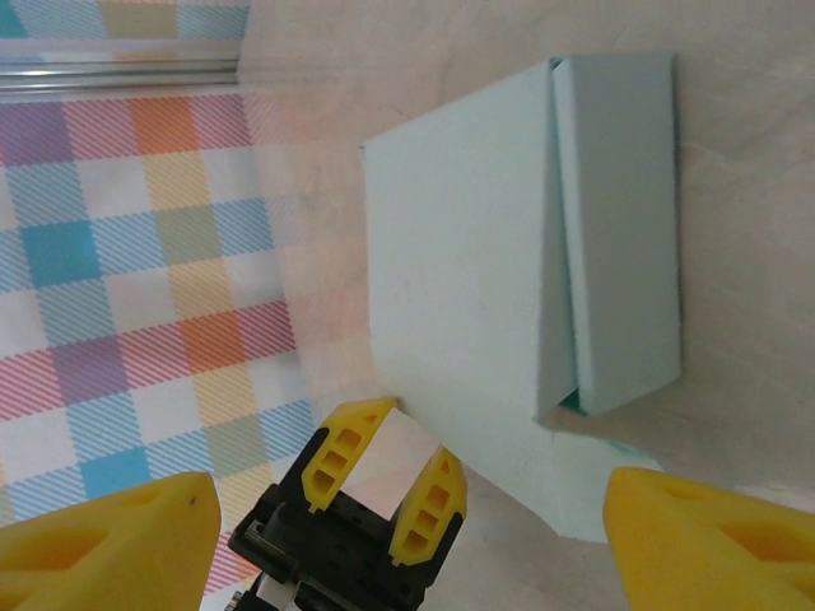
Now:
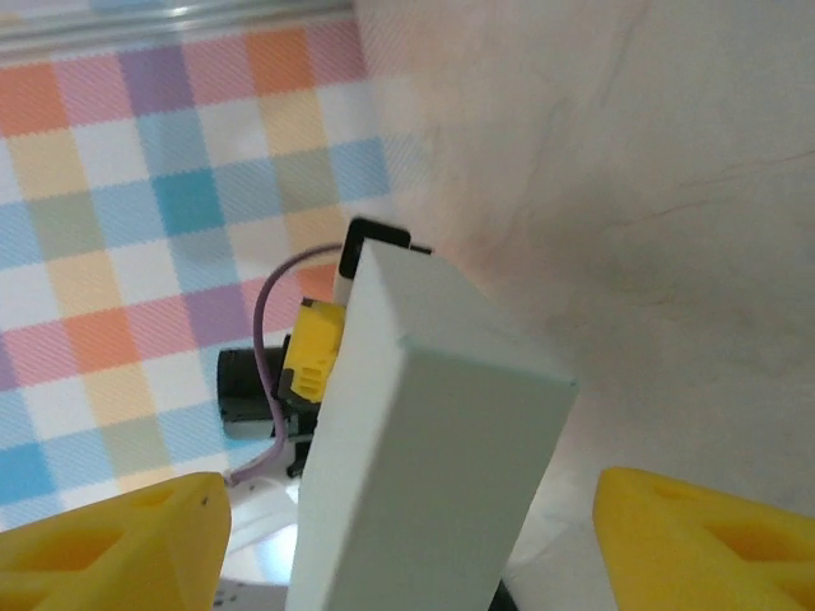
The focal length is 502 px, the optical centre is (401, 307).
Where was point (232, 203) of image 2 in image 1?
[111, 254]
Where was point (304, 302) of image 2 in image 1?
moved
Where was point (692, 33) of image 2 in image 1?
[475, 69]
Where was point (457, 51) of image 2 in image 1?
[331, 105]
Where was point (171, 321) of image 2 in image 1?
[35, 377]
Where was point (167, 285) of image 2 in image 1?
[34, 338]
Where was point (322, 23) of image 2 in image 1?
[207, 95]
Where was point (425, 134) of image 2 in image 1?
[306, 179]
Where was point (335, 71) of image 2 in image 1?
[219, 137]
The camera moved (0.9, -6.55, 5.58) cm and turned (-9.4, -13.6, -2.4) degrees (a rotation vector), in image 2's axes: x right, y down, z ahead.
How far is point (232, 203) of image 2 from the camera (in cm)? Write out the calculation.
In image 1: (111, 254)
Lens distortion: small
Corrected for the turn = (111, 254) rotated by (9.4, 13.6, 2.4) degrees = (251, 169)
Parallax in y = 169 - 203 = -34 px
Pixels from centre = 169 - 307 = -138 px
Depth = (focal length * move down - pixels from centre * move ahead) / parallax = (502 * (-6.55) - (-138) * 5.58) / (-34) = (-3288.1 - (-770.04)) / (-34) = -2518.06 / (-34) = 74.1 cm
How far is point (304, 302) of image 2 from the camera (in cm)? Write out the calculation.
In image 1: it moved, so can't triangulate
Depth ≈ 27.1 cm
